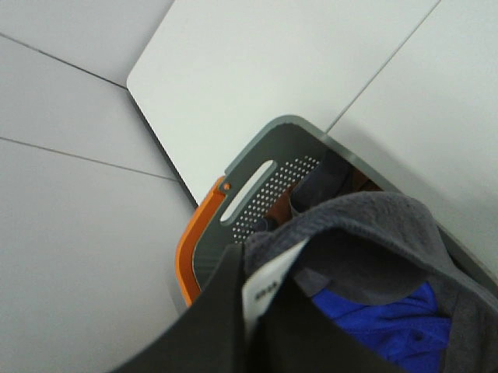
The location of the bright blue fabric seen at 388,325: how do I move the grey basket seen at 268,147 there, using the camera's left/right, up/down and forward/back?
A: 13 cm to the right, 20 cm down, 4 cm back
B: 13 cm to the left, 20 cm down, 4 cm back
C: 13 cm to the left, 20 cm up, 4 cm back
D: 13 cm to the right, 20 cm up, 4 cm back
A
Given that the bright blue fabric seen at 388,325 won't move, must the white label go left or right to reach it?
A: left
B: right
B
is the white label down or up from the grey basket seen at 268,147 in the photo? choose one
A: up
B: down
B
Taking the white label as the reference, is the bright blue fabric seen at 388,325 farther or closer from the camera's point of view?
A: closer
B: farther
B
